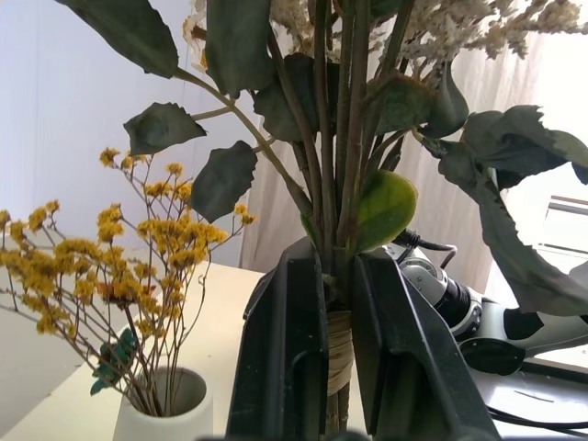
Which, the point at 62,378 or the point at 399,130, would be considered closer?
the point at 399,130

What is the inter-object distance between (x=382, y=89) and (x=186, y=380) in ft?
0.84

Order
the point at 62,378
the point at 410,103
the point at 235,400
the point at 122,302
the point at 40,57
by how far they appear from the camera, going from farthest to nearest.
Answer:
the point at 40,57, the point at 62,378, the point at 122,302, the point at 410,103, the point at 235,400

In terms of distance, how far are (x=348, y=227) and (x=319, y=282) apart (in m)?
0.02

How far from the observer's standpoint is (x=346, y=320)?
0.09 m

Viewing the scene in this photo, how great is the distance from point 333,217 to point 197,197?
0.04 metres

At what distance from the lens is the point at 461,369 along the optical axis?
6.2 centimetres

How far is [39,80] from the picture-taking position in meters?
0.76

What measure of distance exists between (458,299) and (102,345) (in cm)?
33.1

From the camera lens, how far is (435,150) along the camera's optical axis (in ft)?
0.31

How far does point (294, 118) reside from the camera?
86 millimetres

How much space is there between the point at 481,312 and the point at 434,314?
0.36 metres

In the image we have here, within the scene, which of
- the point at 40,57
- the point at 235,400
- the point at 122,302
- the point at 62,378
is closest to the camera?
the point at 235,400

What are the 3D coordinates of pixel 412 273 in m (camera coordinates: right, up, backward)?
(0.123, -0.053, -0.373)

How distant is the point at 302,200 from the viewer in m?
0.09

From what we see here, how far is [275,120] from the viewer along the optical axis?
89 mm

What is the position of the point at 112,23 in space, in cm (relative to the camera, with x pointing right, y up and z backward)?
(-4.4, 4.8, -8.7)

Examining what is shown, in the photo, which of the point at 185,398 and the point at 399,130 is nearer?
the point at 399,130

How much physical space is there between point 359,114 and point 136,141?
6.4 cm

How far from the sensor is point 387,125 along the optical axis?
0.08 m

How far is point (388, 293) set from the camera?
73 millimetres

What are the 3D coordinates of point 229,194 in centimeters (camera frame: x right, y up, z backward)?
(-1.8, 0.8, -10.1)

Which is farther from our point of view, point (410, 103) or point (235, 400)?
point (410, 103)
